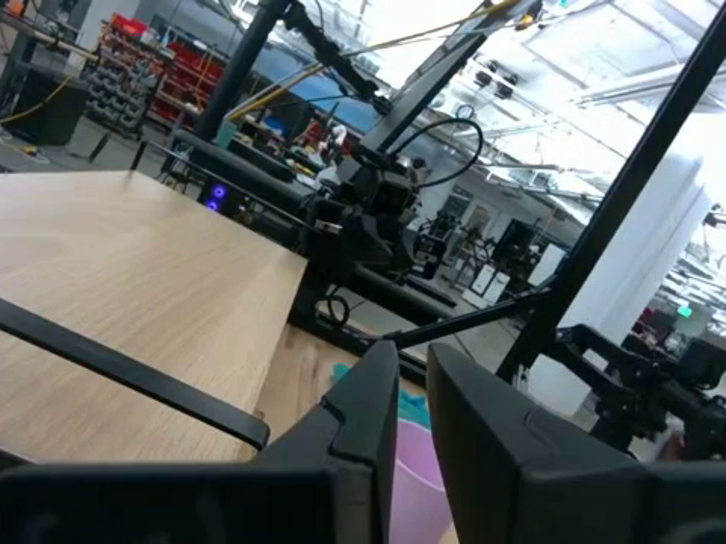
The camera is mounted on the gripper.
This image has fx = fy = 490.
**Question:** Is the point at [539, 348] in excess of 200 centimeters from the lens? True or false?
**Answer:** False

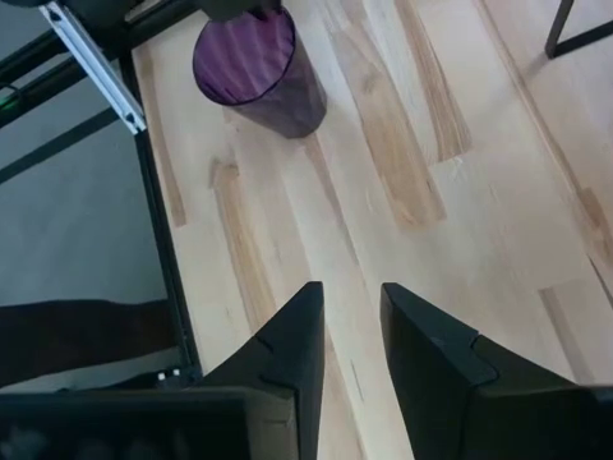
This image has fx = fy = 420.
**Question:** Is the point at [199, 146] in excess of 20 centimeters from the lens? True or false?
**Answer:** True

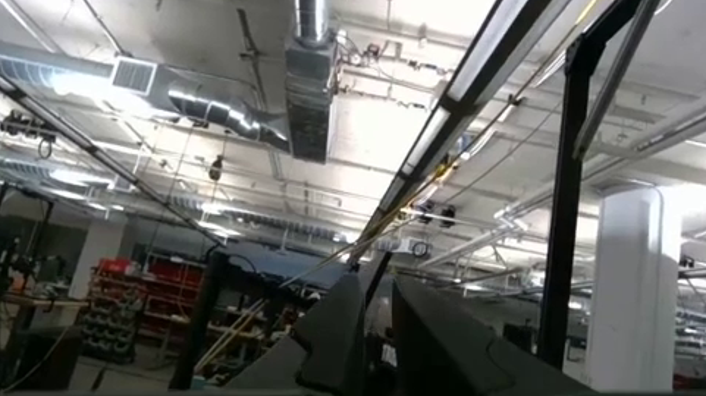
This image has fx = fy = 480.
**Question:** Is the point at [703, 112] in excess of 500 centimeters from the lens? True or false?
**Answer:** False

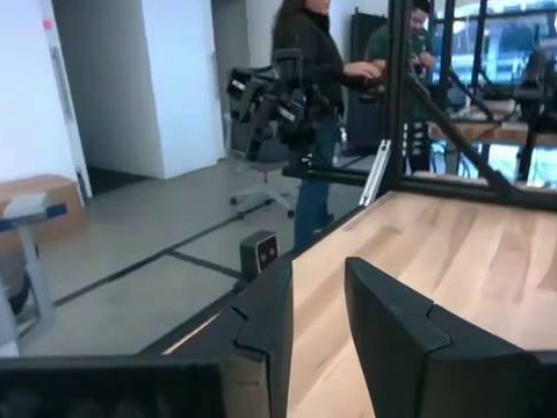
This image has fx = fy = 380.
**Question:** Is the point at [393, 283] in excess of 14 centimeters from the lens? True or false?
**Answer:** False

